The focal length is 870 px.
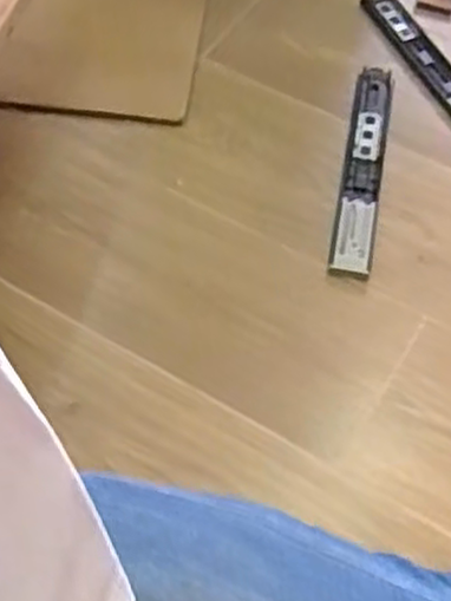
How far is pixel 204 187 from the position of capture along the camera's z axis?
0.98m

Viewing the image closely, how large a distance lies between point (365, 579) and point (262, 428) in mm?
454

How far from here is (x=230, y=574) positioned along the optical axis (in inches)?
13.96

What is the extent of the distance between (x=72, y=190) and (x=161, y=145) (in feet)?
0.41

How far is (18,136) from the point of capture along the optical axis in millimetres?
1004

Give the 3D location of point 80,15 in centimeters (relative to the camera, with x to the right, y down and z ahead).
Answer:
(-18.8, -36.4, 114.6)

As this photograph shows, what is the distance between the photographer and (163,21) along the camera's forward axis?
1.14 m

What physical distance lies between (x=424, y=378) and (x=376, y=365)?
0.05 meters

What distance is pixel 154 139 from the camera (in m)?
1.02

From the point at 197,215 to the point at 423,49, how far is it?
396 millimetres

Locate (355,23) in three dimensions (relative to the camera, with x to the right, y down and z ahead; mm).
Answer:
(165, -352, 1157)

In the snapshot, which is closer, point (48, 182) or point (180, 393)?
point (180, 393)

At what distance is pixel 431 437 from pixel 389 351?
3.84 inches

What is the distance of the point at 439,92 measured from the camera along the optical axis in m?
1.08

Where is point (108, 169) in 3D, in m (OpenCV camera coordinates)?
(-0.133, -0.145, 0.986)

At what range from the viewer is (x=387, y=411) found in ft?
2.71

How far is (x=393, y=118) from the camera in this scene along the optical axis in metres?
1.05

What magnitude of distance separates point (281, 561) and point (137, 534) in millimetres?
68

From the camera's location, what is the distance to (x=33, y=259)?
916 mm
